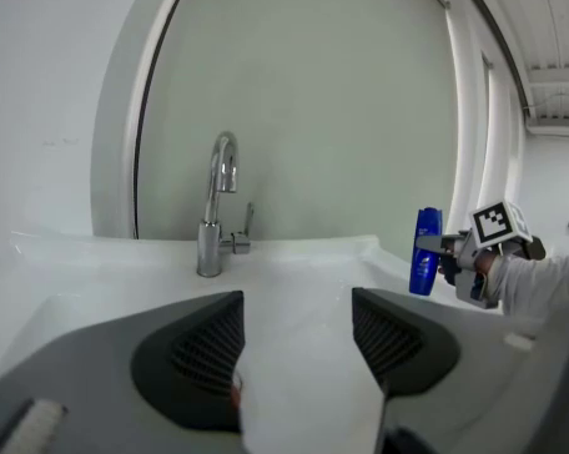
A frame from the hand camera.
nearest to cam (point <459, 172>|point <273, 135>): point <273, 135>
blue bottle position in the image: <424, 250>
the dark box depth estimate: not in frame
